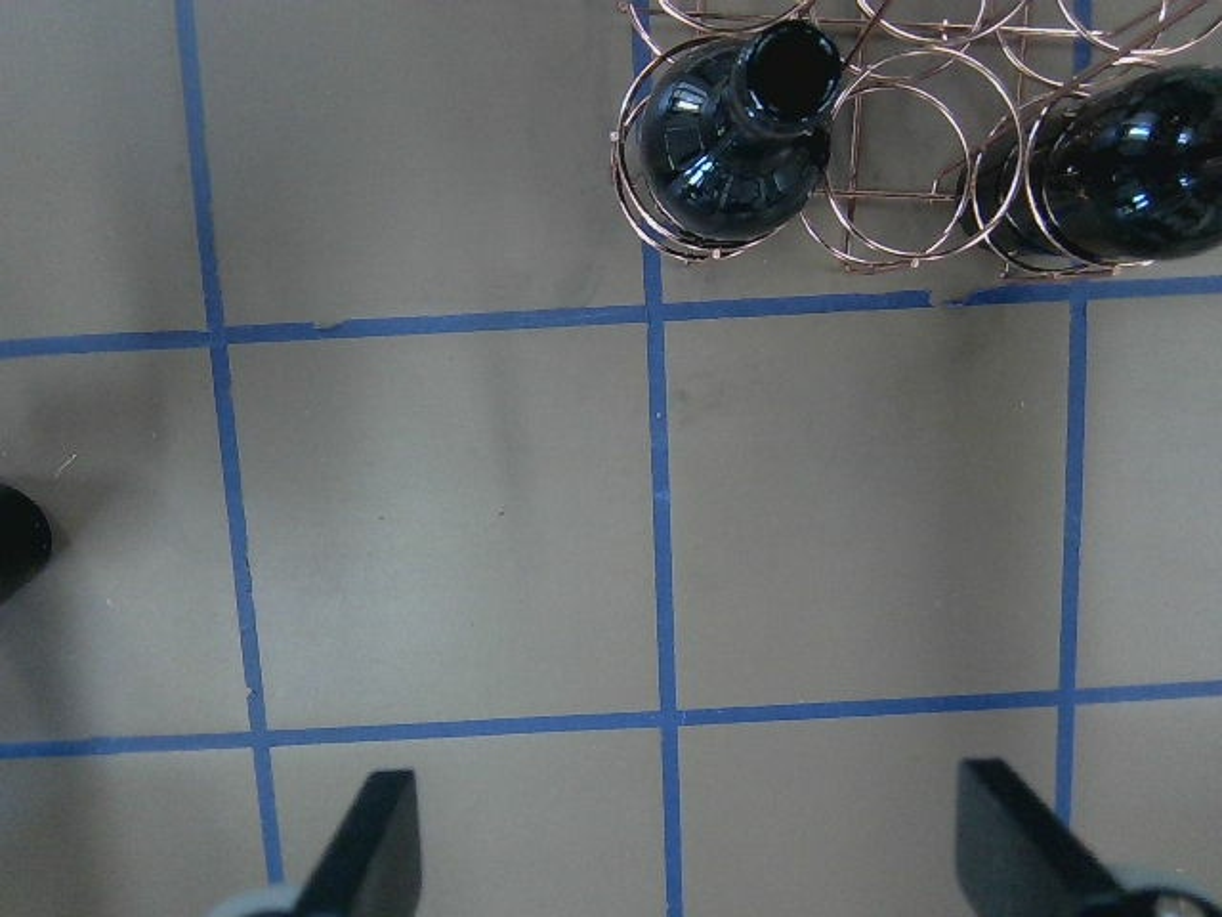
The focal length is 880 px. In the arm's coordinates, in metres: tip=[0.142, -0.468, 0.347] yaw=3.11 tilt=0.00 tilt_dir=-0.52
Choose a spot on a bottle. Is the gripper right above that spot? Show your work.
Bottle: at (711, 100)
Where the gripper would land: (640, 504)
Gap right in the picture ≈ 0.023 m
Gap up in the picture ≈ 0.167 m
Picture right, in the arm's axes = (cos(yaw), sin(yaw)) = (cos(3.11), sin(3.11)) = (-1.000, 0.032)
Picture up, in the arm's axes = (-sin(yaw), cos(yaw)) = (-0.032, -1.000)
Move = gap right * picture right + gap up * picture up = 0.023 * (-1.000, 0.032) + 0.167 * (-0.032, -1.000) = (-0.028, -0.166) m
Target = tip + move = (0.142, -0.468) + (-0.028, -0.166) = (0.114, -0.634) m
Distance to move = sqrt((-0.028)^2 + (-0.166)^2) = 0.168 m
Lined up (within 0.02 m)? 0.168 >= 0.02, so no
